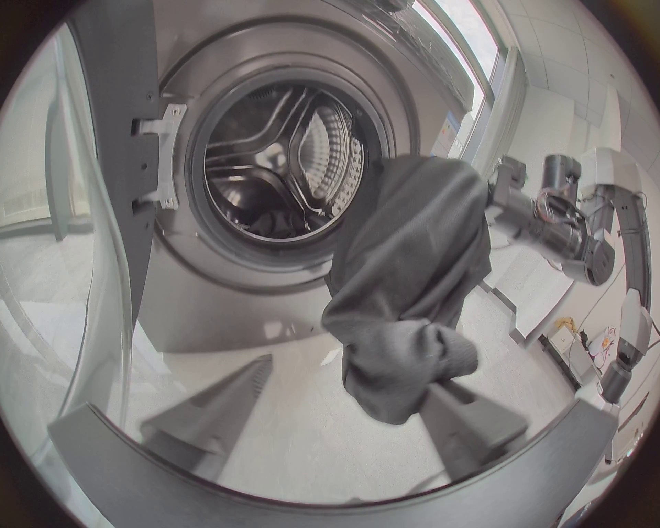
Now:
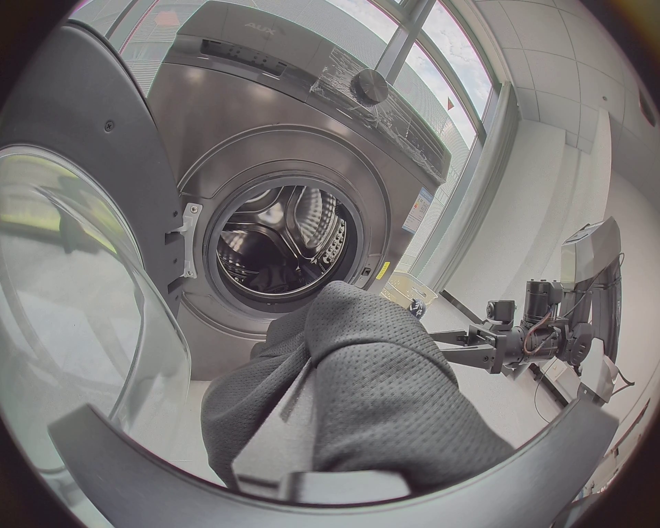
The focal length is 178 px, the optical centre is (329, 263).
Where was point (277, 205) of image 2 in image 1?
[279, 147]
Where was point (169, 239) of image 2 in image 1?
[138, 130]
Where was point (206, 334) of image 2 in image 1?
[196, 290]
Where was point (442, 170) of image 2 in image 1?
[467, 97]
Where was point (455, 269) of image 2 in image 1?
hidden
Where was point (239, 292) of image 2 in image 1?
[235, 236]
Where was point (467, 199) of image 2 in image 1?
[478, 161]
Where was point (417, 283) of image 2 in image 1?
hidden
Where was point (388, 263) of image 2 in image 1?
hidden
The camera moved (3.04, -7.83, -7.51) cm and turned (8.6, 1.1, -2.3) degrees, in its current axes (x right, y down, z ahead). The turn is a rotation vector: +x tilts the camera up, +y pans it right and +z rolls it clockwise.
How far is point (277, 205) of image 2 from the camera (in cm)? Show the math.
Match in image 1: (279, 147)
Lens distortion: too large to triangulate
Depth: about 52.9 cm
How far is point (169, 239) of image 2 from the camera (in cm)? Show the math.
Match in image 1: (138, 130)
Lens distortion: too large to triangulate
Depth: about 17.0 cm
